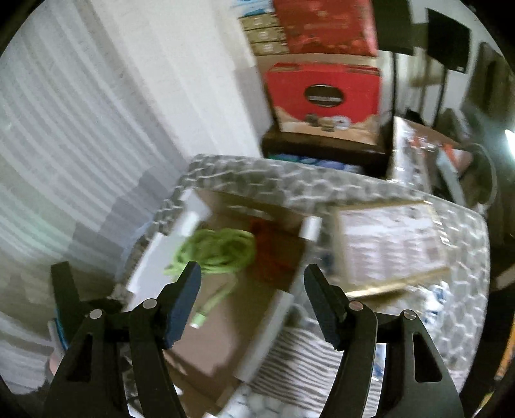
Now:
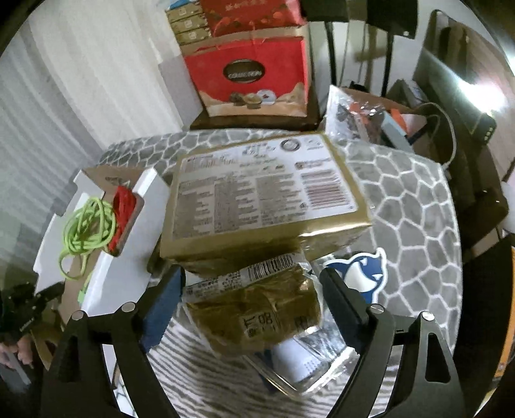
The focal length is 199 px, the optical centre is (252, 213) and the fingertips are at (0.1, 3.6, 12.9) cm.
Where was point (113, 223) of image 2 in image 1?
[247, 252]
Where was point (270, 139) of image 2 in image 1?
[400, 205]
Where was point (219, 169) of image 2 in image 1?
[374, 228]
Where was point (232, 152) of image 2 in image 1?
[379, 214]
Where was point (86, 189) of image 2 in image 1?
[195, 209]
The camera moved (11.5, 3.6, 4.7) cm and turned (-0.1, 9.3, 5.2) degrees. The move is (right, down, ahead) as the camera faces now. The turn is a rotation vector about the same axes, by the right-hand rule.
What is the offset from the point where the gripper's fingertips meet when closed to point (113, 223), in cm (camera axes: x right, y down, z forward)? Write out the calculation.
Same point in image 1: (247, 252)
Lens distortion: too large to triangulate
Estimated depth ≈ 17.0 cm
Right of the camera ≈ -14.5 cm
Down from the camera ≈ 1.0 cm
From the fingertips = (right, down, depth) - fingertips = (-14.5, 1.0, 17.0) - (0.1, 3.6, 12.9) = (-14.6, -2.6, 4.1) cm
Is that point where the fingertips would close? no
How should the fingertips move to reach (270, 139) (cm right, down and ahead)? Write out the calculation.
Same point in image 1: (400, 205)
Lens distortion: too large to triangulate
Estimated depth ≈ 15.0 cm
Right of the camera ≈ 1.4 cm
Down from the camera ≈ -6.0 cm
From the fingertips = (right, down, depth) - fingertips = (1.4, -6.0, 15.0) - (0.1, 3.6, 12.9) = (1.3, -9.6, 2.1) cm
Is that point where the fingertips would close? no
